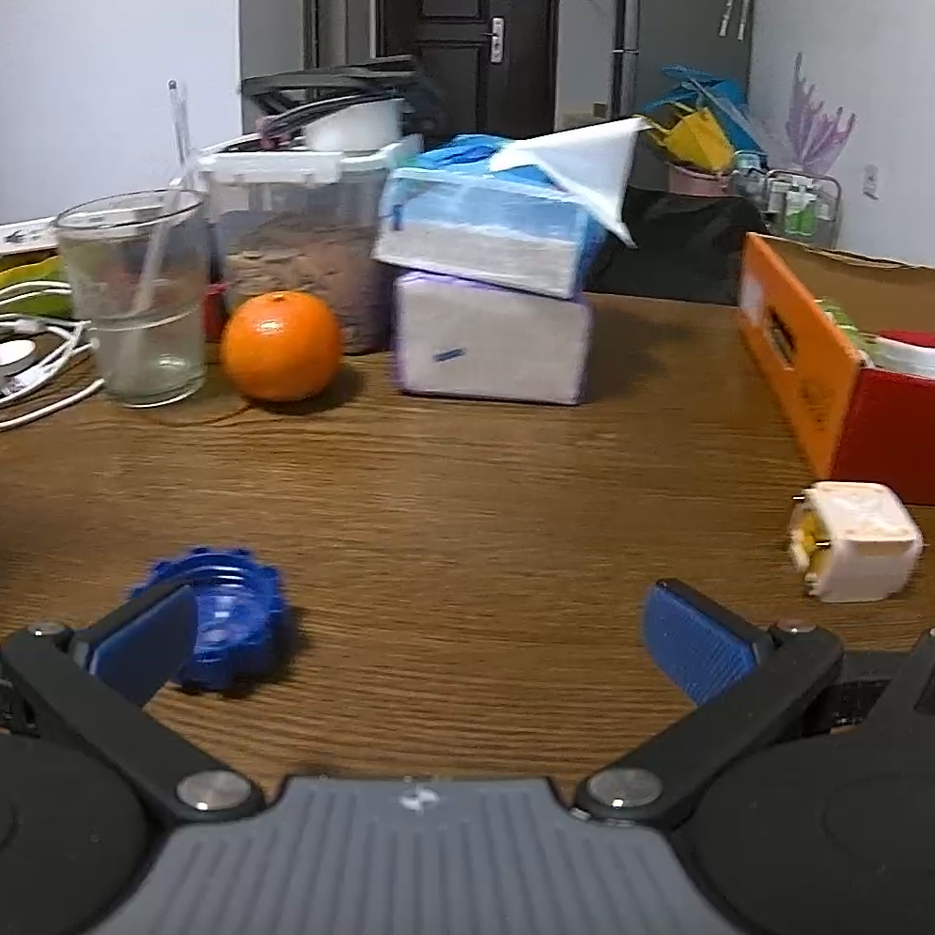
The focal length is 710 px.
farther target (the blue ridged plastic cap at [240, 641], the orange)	The orange
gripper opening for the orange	6.3 centimeters
